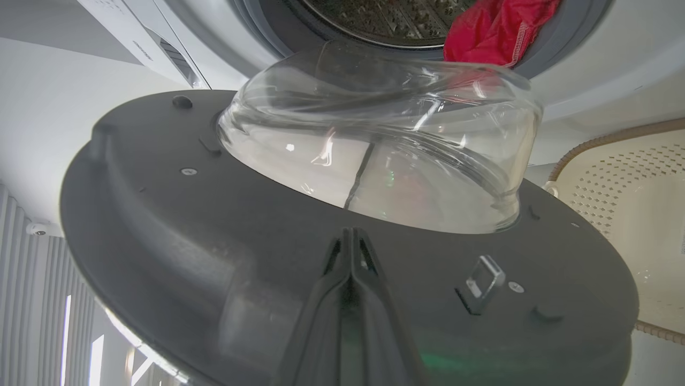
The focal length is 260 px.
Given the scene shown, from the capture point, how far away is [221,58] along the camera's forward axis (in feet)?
0.915

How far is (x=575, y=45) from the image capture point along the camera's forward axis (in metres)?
0.250

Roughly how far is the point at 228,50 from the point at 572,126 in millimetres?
474

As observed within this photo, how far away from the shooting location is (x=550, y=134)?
420 mm

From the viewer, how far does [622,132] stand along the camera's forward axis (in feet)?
1.138

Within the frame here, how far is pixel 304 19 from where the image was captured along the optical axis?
282 mm

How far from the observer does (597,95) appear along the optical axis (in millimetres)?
305

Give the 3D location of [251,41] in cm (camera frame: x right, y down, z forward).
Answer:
(-8.7, -16.6, 25.2)

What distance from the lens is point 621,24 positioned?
21.1cm

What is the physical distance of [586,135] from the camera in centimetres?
39.6

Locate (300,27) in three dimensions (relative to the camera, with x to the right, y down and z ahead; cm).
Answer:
(-4.4, -20.1, 28.1)

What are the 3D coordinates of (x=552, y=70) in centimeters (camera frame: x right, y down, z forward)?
(24.3, -16.4, 29.1)

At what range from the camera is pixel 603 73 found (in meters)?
0.275
